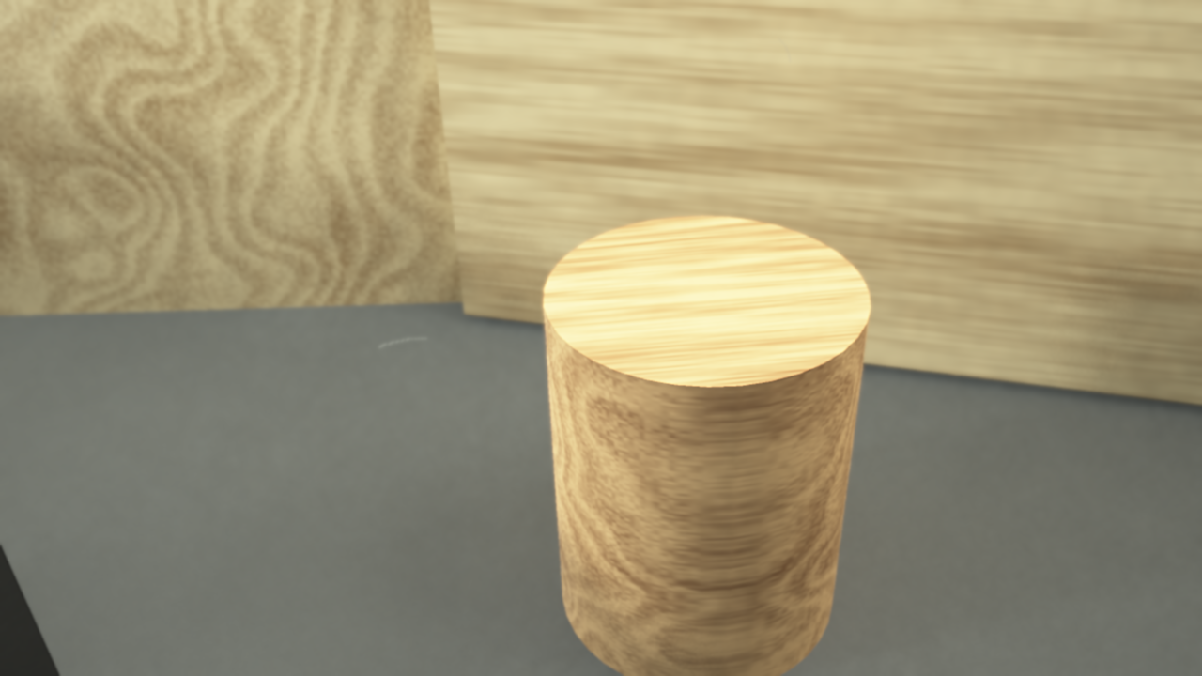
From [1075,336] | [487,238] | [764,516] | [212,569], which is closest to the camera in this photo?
[764,516]

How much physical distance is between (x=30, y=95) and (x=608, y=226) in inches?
5.99

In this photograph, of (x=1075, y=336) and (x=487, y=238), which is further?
(x=487, y=238)

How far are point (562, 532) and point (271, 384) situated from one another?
0.115 metres

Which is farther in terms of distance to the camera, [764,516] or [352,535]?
[352,535]

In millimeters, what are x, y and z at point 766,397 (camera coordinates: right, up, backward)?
(25, -9, -166)

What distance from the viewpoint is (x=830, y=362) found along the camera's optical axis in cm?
16.9

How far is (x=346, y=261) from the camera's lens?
31.1cm

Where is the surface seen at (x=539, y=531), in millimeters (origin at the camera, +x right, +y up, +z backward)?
(-13, -42, -239)

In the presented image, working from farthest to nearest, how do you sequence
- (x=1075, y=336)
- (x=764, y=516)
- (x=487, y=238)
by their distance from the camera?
1. (x=487, y=238)
2. (x=1075, y=336)
3. (x=764, y=516)

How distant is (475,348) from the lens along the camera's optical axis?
0.979 ft

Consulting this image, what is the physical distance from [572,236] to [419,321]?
0.182 feet

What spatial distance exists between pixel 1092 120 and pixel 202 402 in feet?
0.726

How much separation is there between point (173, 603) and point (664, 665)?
102mm

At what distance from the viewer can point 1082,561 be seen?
0.227m

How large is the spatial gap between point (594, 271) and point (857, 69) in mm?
90

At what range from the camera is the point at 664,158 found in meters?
0.266

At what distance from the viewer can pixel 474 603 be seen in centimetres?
22.2

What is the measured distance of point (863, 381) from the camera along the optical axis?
11.07 inches

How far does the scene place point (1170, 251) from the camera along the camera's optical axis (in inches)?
9.70

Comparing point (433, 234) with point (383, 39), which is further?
point (433, 234)

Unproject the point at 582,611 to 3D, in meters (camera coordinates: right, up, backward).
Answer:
(-0.003, -0.052, -0.207)

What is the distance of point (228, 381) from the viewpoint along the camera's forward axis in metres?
0.289
